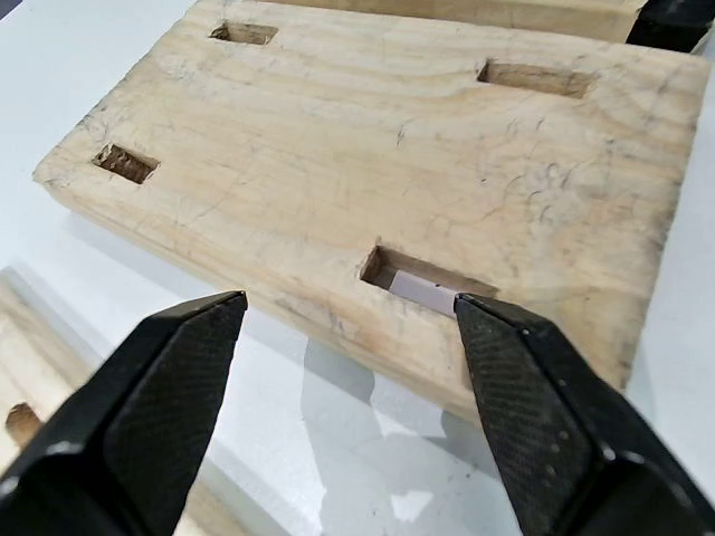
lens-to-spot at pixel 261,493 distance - 116 mm
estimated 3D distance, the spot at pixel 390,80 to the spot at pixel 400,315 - 101 mm
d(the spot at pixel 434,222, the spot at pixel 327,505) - 99 mm
